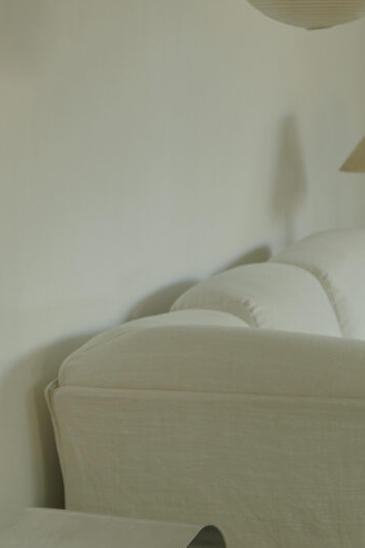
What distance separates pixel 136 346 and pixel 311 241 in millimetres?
2026

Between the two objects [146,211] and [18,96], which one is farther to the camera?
[146,211]

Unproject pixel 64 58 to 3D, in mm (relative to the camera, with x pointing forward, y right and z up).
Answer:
(3457, -298, 544)

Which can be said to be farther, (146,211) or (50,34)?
(146,211)

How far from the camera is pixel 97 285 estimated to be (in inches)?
146

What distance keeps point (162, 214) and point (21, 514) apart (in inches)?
58.7

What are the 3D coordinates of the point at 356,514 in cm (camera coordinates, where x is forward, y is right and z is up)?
(297, 38, -52)

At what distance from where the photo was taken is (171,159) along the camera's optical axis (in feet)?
13.8

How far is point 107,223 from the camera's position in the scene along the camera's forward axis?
3.75 m

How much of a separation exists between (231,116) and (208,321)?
1.48 metres

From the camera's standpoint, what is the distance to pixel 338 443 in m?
2.96

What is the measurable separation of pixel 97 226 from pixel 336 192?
2.79 m

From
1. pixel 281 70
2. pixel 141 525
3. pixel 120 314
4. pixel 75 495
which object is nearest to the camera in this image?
pixel 141 525

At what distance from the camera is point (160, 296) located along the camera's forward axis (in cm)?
416

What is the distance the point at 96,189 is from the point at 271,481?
1.04 metres

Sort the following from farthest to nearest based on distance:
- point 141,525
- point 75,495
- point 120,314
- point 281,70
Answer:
point 281,70
point 120,314
point 75,495
point 141,525

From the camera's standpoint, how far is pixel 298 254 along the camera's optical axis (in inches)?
186

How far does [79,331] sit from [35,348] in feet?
0.89

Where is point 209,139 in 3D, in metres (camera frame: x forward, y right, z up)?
(4.55, 0.09, 0.45)

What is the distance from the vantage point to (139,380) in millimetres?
3085

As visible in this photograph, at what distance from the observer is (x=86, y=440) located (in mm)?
3145

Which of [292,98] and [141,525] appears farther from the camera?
[292,98]

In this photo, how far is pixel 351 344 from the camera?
119 inches
